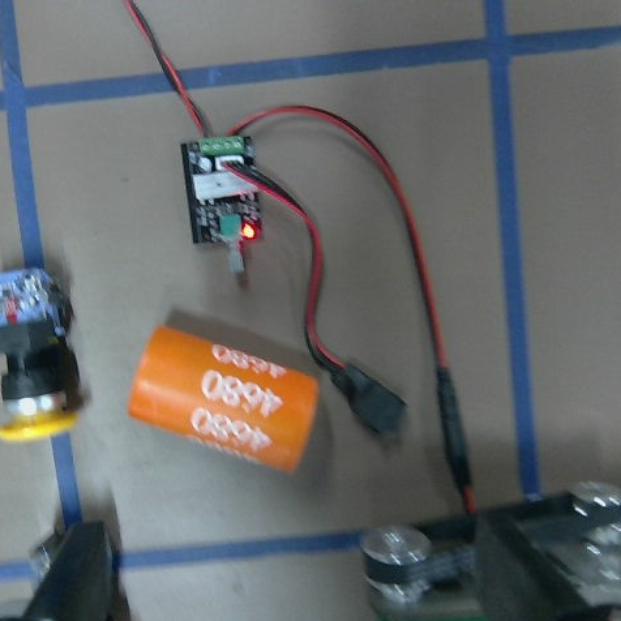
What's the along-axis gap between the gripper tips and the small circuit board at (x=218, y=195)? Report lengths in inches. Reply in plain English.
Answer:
Projected onto the approach axis, the distance from the fingertips to the small circuit board at (x=218, y=195) comes to 5.7 in.
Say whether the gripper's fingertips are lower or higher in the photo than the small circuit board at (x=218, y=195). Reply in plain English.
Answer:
The gripper's fingertips are lower in the photo.
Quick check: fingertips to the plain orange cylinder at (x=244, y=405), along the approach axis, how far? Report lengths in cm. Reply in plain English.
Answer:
Along the gripper's pointing direction, the plain orange cylinder at (x=244, y=405) lies ahead of the fingertips by 10.9 cm.
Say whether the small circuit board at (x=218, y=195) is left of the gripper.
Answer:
Yes
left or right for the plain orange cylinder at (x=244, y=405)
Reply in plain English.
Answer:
Relative to my fingers, the plain orange cylinder at (x=244, y=405) is on my left.
